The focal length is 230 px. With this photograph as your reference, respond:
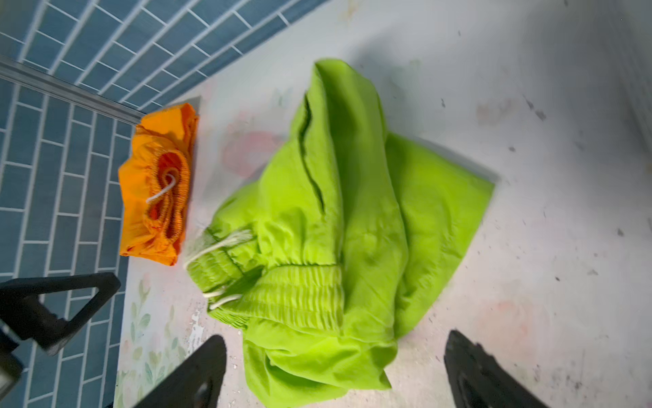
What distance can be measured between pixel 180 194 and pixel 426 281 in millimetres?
484

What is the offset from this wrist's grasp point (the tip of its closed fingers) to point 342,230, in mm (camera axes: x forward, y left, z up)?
(103, -11, 34)

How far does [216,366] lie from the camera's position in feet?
0.28

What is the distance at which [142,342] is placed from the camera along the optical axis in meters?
0.52

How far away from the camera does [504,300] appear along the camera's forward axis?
199mm

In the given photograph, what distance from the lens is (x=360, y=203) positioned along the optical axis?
21.1 cm

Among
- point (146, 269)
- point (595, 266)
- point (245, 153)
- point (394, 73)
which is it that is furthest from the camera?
point (146, 269)

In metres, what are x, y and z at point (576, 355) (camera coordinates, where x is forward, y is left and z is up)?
(0.172, -0.185, -0.102)

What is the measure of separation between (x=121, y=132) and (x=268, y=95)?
53.1 cm

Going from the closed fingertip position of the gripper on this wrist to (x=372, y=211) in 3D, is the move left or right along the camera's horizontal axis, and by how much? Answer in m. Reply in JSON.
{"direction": "right", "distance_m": 0.039}

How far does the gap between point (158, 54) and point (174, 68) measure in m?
0.04

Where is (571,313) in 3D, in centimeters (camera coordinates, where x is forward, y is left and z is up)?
(17.6, -18.5, -7.4)

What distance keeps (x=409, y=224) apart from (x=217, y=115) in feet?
1.47

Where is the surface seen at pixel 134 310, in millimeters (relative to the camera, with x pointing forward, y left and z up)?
(554, 475, -226)

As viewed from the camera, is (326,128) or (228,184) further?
(228,184)

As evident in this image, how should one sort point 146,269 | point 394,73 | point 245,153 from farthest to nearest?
point 146,269, point 245,153, point 394,73

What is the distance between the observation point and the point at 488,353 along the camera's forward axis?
199 mm

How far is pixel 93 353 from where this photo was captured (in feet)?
1.84

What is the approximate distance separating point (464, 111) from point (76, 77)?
2.632 ft

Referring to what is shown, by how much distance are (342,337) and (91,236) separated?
715 mm

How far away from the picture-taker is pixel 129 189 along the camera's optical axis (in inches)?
21.00

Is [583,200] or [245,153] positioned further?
[245,153]

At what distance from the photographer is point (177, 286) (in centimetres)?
47.0

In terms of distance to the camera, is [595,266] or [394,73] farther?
[394,73]

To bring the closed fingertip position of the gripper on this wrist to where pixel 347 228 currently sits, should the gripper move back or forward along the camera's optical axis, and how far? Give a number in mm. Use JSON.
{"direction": "forward", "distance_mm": 113}

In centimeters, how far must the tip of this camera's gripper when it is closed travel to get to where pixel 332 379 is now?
15.3

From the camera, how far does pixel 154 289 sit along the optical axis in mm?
518
